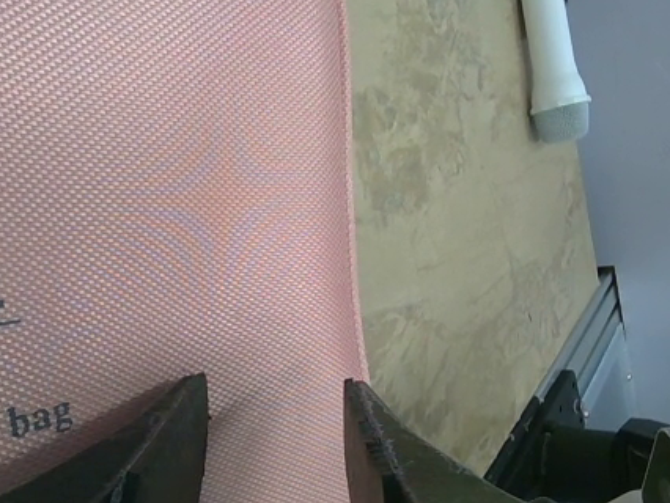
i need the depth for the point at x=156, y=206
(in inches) about 5.1 in
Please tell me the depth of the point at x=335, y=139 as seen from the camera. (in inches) about 7.1 in
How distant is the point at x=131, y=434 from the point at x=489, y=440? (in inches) about 16.3 in
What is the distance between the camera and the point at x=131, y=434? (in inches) about 4.0 in
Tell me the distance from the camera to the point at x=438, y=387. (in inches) about 16.2 in
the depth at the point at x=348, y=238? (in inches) about 7.2 in
